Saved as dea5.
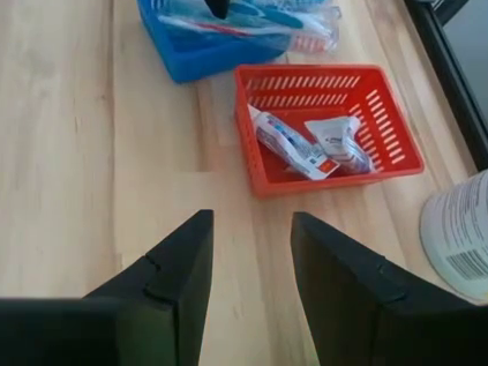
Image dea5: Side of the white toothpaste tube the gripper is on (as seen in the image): left
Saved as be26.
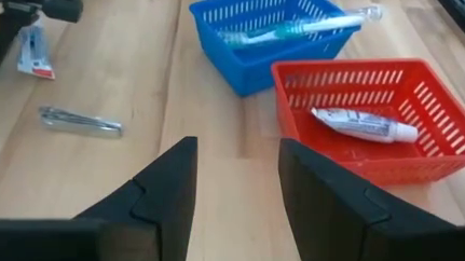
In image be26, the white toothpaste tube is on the right.
